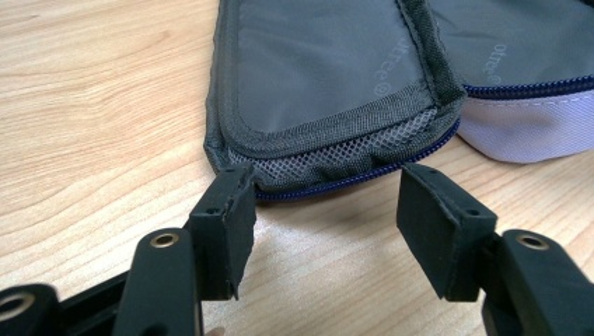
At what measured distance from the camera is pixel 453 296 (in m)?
0.072

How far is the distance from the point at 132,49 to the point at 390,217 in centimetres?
17.7

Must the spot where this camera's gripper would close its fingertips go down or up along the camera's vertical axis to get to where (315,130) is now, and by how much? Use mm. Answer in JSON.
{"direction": "up", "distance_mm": 20}

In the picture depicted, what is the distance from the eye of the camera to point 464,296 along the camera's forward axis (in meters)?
0.072

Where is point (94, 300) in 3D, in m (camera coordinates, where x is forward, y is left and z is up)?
(0.062, 0.041, -0.027)

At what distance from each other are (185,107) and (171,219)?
6.3 cm

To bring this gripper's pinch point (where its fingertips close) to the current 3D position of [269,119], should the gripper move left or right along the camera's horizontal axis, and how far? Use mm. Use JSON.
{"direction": "left", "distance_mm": 20}

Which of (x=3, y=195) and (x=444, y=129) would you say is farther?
(x=3, y=195)

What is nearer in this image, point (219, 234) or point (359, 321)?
point (219, 234)

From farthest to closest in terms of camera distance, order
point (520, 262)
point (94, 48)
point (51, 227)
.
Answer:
point (94, 48), point (51, 227), point (520, 262)

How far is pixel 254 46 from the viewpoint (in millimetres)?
155

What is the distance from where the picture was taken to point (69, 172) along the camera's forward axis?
13.4cm

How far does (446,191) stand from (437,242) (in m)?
0.014

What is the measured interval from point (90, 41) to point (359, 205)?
0.633 ft

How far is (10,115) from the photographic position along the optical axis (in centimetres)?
15.4

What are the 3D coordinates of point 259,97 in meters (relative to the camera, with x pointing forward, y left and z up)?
(0.125, 0.015, 0.029)

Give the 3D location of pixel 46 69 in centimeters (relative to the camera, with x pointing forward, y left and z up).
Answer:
(17.4, 14.4, 5.7)

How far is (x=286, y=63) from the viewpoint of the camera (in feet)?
0.463

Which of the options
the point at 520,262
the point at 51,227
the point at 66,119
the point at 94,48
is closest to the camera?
the point at 520,262

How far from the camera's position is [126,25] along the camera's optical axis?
0.198 metres

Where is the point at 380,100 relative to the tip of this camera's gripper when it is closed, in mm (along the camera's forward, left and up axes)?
(2, -22, 33)

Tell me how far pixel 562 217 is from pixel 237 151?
132 millimetres

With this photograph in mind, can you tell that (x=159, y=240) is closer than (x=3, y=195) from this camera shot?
Yes

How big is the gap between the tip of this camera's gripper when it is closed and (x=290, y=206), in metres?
0.019

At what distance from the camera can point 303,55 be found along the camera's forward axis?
144mm

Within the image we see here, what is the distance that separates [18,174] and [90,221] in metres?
0.046

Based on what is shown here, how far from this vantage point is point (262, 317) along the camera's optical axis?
102mm
